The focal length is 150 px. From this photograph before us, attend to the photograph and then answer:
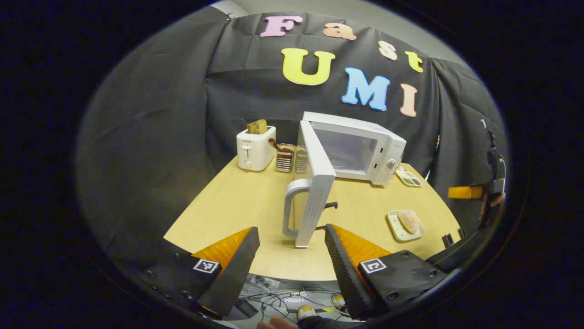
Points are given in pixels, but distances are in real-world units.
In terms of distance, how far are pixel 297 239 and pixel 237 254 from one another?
0.243 metres

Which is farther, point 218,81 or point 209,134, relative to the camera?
point 209,134

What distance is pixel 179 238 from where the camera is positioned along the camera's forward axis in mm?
267

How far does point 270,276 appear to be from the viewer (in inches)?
9.31

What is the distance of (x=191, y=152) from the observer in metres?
0.751

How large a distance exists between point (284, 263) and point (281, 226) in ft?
0.430

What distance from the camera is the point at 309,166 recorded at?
230 mm

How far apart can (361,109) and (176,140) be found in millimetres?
1211

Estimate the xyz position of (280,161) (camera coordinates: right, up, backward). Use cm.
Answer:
(-5.4, 2.6, -63.7)

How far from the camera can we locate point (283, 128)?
959 mm

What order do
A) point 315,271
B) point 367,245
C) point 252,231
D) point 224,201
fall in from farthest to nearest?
point 224,201
point 315,271
point 252,231
point 367,245

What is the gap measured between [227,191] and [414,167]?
147.6 cm

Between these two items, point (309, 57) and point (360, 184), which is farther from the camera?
point (309, 57)

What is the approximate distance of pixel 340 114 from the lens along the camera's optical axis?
92.0cm

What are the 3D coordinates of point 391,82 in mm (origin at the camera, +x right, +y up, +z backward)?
(761, 741, -735)

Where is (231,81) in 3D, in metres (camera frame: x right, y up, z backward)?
(-0.402, 0.637, -0.742)

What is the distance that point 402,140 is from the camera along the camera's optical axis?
1.516 ft

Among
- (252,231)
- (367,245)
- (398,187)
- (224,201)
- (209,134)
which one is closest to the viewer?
(367,245)

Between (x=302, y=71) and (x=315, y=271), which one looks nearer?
(x=315, y=271)

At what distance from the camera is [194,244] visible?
269 millimetres

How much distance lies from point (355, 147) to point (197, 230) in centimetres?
79.1

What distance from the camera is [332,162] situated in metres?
0.676

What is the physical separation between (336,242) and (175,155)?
872 mm
